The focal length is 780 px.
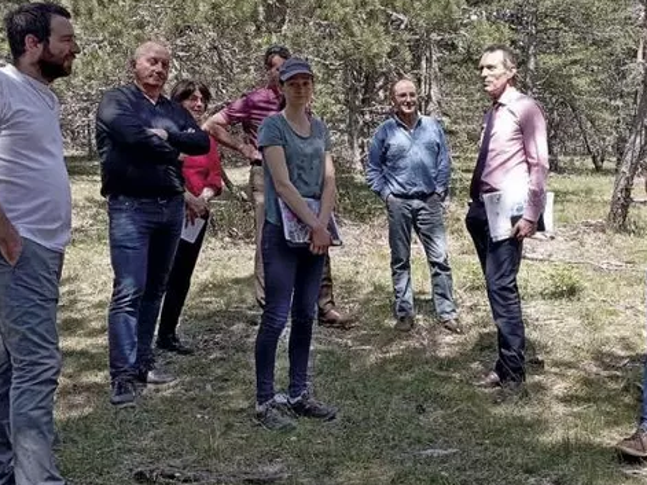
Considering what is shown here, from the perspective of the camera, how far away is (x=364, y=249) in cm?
897

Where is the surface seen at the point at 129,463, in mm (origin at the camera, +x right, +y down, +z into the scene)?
(-870, 995, 3579)

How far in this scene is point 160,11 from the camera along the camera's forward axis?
29.1 feet

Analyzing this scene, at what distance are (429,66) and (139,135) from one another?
269 inches

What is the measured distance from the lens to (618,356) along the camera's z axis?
17.3 ft

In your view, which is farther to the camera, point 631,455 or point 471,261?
point 471,261

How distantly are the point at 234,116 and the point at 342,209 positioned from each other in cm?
547

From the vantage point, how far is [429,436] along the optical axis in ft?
12.9

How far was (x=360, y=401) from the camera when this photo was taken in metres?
4.42

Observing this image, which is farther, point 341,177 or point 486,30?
point 341,177

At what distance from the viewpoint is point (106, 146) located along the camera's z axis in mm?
4144

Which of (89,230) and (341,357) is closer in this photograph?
(341,357)

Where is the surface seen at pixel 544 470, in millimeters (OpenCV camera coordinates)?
(1006, 1036, 3524)

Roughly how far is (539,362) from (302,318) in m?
1.89

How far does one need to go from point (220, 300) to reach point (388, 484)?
369 centimetres

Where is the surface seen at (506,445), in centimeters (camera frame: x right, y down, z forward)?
(89, 99, 380)

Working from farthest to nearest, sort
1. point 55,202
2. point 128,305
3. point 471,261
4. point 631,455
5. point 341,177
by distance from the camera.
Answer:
point 341,177 > point 471,261 > point 128,305 > point 631,455 > point 55,202

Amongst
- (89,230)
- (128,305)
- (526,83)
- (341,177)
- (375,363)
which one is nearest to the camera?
(128,305)

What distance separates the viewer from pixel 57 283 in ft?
9.44

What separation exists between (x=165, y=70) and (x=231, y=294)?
3084mm

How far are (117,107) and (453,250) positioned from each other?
5.85m

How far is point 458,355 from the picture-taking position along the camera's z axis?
5.31 m

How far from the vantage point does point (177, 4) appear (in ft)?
28.4
